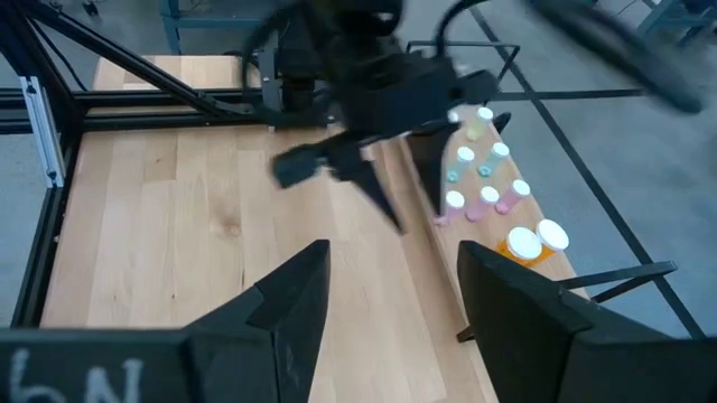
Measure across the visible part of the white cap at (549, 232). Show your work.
Real size ≈ 4.6 cm
Edges: (539, 222), (565, 248)
Apparent size = √((565 − 539)² + (248 − 222)²) = 37 px
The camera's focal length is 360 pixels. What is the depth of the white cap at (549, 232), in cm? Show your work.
Depth = focal length × real size ÷ apparent size = 360 × 4.6 ÷ 37 = 44.8 cm
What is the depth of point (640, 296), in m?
1.603
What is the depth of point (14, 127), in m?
0.554
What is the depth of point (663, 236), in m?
1.824
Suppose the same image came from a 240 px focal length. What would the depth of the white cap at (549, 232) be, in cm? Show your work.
Depth = focal length × real size ÷ apparent size = 240 × 4.6 ÷ 37 = 29.8 cm
